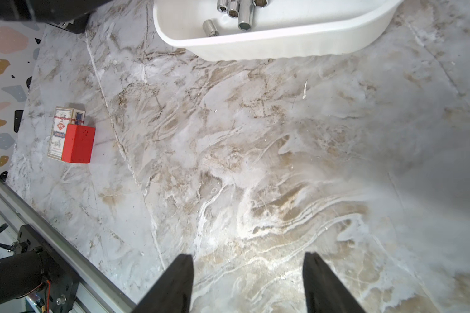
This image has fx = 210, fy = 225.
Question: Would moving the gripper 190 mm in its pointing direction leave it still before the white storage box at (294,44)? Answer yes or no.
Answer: No

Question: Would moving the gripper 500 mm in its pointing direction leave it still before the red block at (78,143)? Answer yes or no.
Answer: No

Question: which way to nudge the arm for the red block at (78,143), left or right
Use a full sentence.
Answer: Relative to the end effector, the red block at (78,143) falls on the left.

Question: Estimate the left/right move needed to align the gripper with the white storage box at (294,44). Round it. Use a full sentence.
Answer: The side offset from the fingertips to the white storage box at (294,44) works out to 4 cm right.

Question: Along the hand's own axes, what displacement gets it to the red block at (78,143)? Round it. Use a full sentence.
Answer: The gripper should go 28 cm left, 6 cm down and 25 cm forward.

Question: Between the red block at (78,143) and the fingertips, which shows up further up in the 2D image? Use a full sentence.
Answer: The red block at (78,143) is further up in the 2D image.

